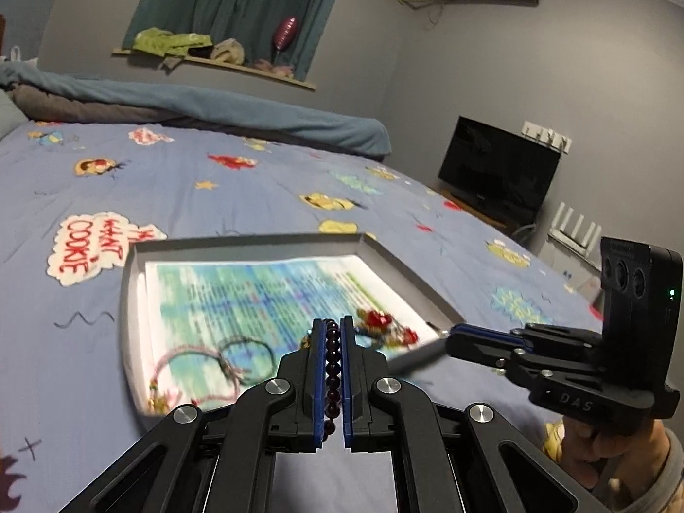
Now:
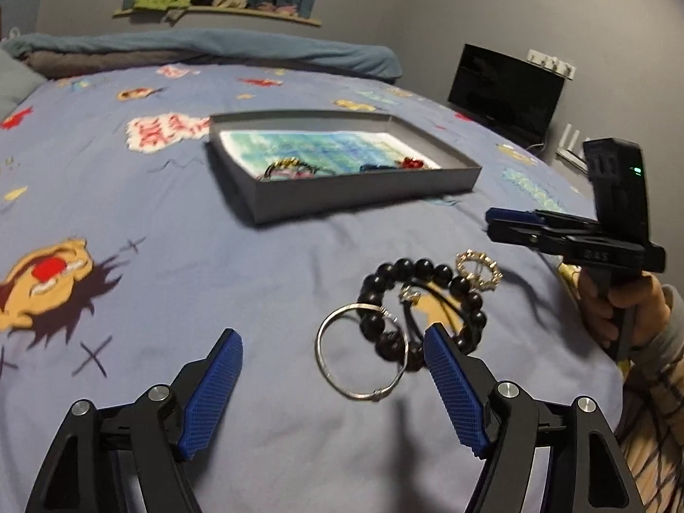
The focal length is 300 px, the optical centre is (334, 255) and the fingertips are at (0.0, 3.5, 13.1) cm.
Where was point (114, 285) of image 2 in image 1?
[17, 504]
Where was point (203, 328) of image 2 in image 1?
out of view
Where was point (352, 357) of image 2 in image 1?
out of view
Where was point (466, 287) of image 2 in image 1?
out of view
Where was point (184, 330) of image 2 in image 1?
out of view
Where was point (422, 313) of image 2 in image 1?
out of view
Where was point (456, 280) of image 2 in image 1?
out of view
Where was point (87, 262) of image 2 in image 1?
out of view
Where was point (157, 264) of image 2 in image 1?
[51, 490]
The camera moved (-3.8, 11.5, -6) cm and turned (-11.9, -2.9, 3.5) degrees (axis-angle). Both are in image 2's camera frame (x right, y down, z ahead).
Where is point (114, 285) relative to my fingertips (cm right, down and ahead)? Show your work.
Same point in image 1: (17, 504)
Lens distortion: too large to triangulate
Depth: about 13.4 cm
Right of the camera: about -12.3 cm
Down from the camera: about 1.7 cm
From the fingertips = (right, down, depth) - fingertips = (-12.3, 1.7, 13.4) - (0.0, 3.5, 13.1) = (-12.3, -1.8, 0.3) cm
Between the fingers? no
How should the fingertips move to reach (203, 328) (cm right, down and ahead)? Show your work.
Same point in image 1: out of view, so can't triangulate
Depth: about 13.1 cm
Right of the camera: about -6.3 cm
Down from the camera: about 3.5 cm
From the fingertips = (right, down, depth) - fingertips = (-6.3, 3.5, 13.1) - (0.0, 3.5, 13.1) = (-6.3, 0.0, 0.0) cm
Between the fingers? no
